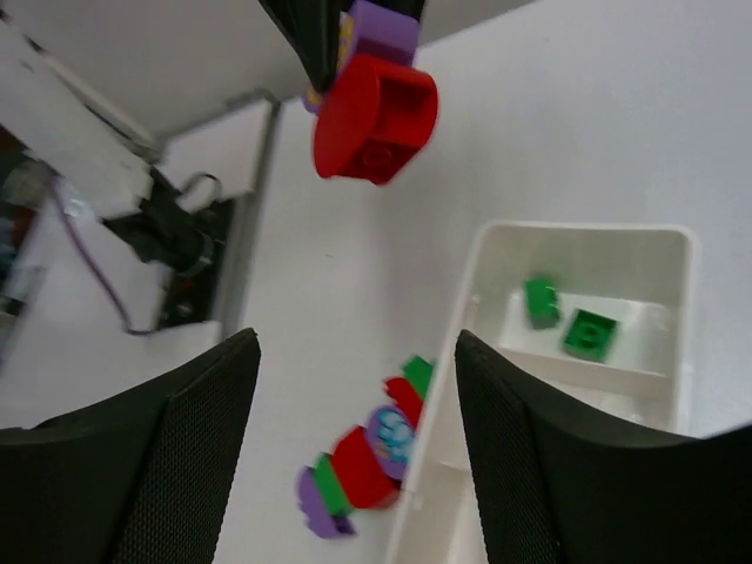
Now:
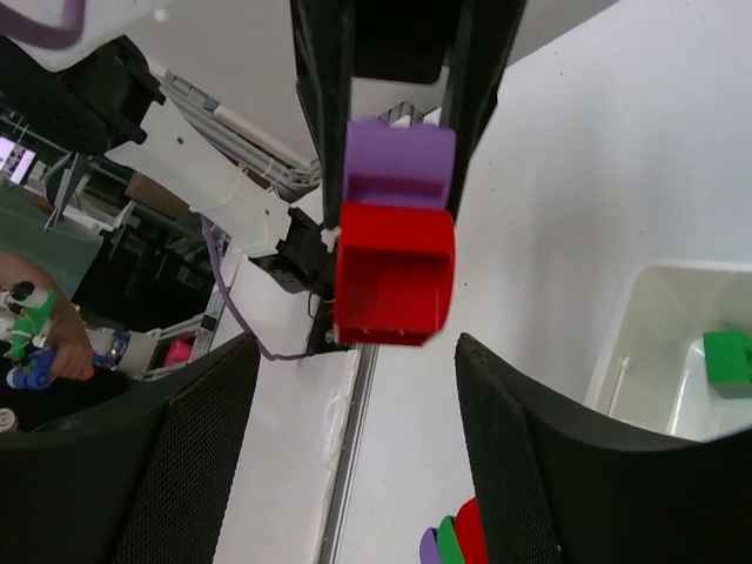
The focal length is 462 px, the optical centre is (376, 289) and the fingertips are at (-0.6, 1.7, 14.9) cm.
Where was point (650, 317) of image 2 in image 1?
[487, 271]
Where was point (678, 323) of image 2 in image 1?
[505, 274]
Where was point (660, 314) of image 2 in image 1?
[494, 267]
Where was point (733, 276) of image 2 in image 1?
[549, 233]
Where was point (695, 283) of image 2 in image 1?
[520, 239]
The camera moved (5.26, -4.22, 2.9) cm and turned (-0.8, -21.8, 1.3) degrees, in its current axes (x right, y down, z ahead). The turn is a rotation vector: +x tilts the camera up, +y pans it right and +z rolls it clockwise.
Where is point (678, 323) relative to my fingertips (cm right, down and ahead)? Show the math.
Same point in image 1: (505, 274)
Lens distortion: small
Corrected for the turn = (505, 274) rotated by (0.8, 21.8, -1.3) degrees = (729, 258)
Parallax in y = 258 - 323 = -65 px
Pixels from centre = 258 - 289 = -31 px
Depth = (focal length · move down - pixels from centre · move ahead) / parallax = (462 · (-4.22) - (-31) · 2.9) / (-65) = (-1949.64 - (-89.9)) / (-65) = -1859.74 / (-65) = 28.6 cm
Right of the camera ≈ 19.0 cm
Down from the camera ≈ 2.2 cm
Offset = (right, down, depth) - fingertips = (19.0, 2.2, 28.6) - (-0.6, 1.7, 14.9) = (19.6, 0.5, 13.7) cm
Between the fingers? no
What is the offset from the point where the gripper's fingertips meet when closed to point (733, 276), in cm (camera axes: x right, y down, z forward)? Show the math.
Same point in image 1: (549, 233)
Lens distortion: small
Corrected for the turn = (549, 233) rotated by (0.8, 21.8, -1.3) degrees = (796, 203)
Parallax in y = 203 - 276 = -73 px
Pixels from centre = 203 - 289 = -86 px
Depth = (focal length · move down - pixels from centre · move ahead) / parallax = (462 · (-4.22) - (-86) · 2.9) / (-73) = (-1949.64 - (-249.4)) / (-73) = -1700.24 / (-73) = 23.3 cm
Right of the camera ≈ 18.3 cm
Down from the camera ≈ -0.6 cm
Offset = (right, down, depth) - fingertips = (18.3, -0.6, 23.3) - (-0.6, 1.7, 14.9) = (18.9, -2.3, 8.4) cm
Between the fingers? no
